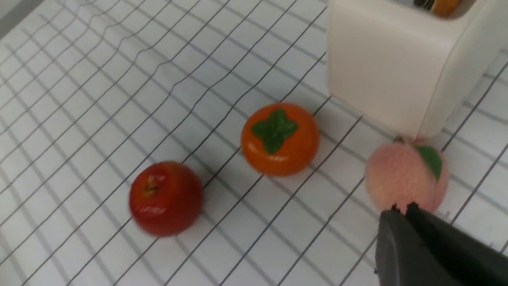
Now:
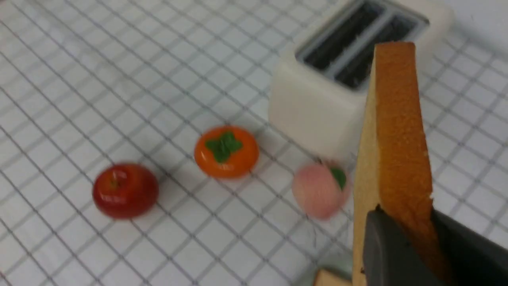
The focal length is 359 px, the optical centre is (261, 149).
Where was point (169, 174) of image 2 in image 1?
[215, 174]
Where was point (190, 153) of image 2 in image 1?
[238, 145]
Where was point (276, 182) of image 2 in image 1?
[343, 175]
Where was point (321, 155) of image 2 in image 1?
[403, 131]
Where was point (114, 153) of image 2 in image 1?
[156, 152]
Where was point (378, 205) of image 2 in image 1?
on the gripper
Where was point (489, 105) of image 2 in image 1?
out of view
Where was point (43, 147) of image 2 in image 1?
[86, 152]
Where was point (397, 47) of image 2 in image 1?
out of view
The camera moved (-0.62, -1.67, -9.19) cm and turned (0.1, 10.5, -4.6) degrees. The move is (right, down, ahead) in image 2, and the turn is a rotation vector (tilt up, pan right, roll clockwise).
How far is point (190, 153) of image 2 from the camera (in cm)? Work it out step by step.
Same point in image 1: (238, 145)
Lens distortion: small
With the camera's turn undone = (238, 145) rotated by (-0.1, -10.5, 4.6) degrees = (171, 141)
Disparity in x = 171 - 190 = -19 px
Pixels from centre = 171 - 261 = -90 px
Depth = (focal length * move right - pixels from centre * move ahead) / disparity = (359 * (-0.62) - (-90) * (-9.19)) / (-19) = (-222.58 - 827.1) / (-19) = -1049.68 / (-19) = 55.2 cm
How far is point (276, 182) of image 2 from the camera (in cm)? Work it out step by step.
Same point in image 1: (343, 175)
Lens distortion: small
With the camera's turn undone = (343, 175) rotated by (-0.1, -10.5, 4.6) degrees = (274, 179)
Disparity in y = 179 - 182 = -3 px, too small to triangulate
Depth by eye ~ 52.3 cm
